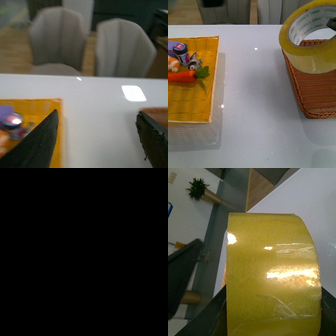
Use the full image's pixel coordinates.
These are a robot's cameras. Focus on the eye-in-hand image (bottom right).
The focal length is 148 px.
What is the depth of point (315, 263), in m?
0.078
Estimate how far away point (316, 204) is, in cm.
46.9
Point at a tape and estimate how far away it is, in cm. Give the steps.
Position in the image: (274, 280)
Edge pixels: (226, 274), (319, 274)
Size in the image = 319 − 226 = 93 px
Physical size ≈ 4.8 cm
Distance = focal length × physical size / size in the image = 148 × 4.8 / 93 = 7.6 cm
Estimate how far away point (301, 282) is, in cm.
7.5
